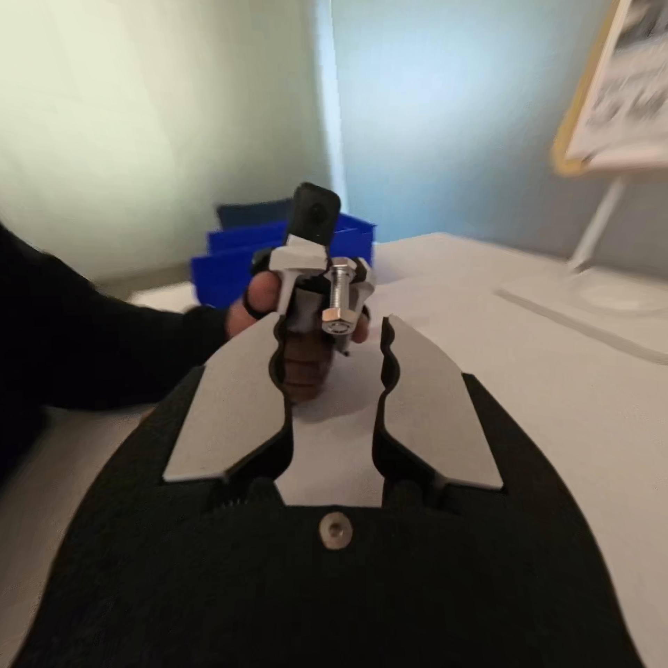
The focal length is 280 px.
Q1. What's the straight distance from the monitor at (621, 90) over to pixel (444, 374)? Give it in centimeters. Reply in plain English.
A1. ~49.4 cm

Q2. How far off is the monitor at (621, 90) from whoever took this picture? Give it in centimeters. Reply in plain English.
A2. Close to 33.2 cm.

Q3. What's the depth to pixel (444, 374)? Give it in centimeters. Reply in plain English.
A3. Roughly 8.7 cm from the viewpoint.

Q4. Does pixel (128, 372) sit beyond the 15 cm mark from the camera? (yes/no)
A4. Yes.

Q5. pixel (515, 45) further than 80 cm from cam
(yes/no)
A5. No.

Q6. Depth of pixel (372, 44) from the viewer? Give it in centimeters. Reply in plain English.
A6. Estimated at 84.9 cm.

